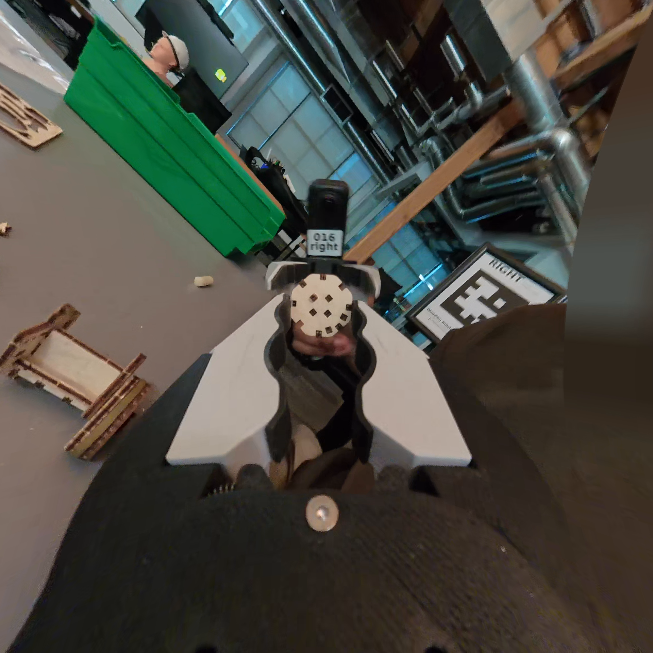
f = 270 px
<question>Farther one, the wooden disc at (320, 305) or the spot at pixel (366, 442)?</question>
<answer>the wooden disc at (320, 305)</answer>
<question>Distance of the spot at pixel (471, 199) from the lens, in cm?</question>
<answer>approx. 364.7 cm</answer>
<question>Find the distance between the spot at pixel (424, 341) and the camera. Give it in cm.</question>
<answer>approx. 145.9 cm</answer>
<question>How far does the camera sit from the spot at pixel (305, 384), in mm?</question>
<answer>approx. 2142 mm</answer>
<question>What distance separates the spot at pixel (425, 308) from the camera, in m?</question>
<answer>approx. 0.796 m</answer>
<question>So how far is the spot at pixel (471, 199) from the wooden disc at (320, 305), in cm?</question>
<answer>approx. 433.7 cm</answer>
